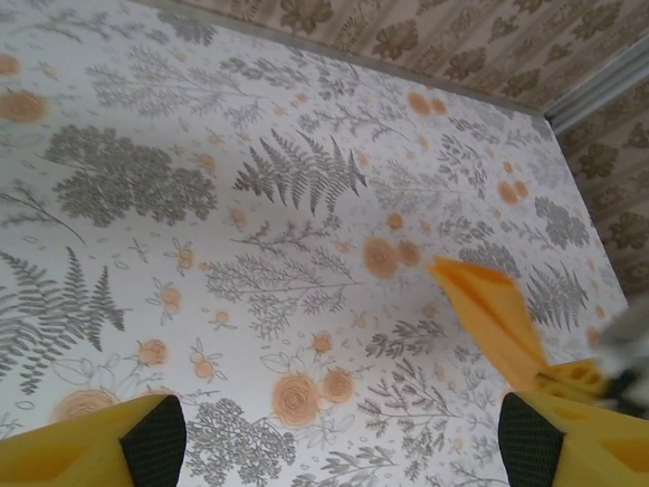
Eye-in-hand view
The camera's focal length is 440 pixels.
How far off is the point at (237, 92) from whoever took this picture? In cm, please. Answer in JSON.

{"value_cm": 45}

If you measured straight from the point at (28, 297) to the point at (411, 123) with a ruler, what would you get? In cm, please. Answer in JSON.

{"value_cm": 47}

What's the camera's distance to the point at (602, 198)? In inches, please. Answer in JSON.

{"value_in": 31}

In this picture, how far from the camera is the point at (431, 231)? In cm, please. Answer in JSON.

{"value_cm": 51}

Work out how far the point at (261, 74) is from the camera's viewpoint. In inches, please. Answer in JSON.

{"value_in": 19}

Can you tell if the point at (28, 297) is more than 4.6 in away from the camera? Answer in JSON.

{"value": true}

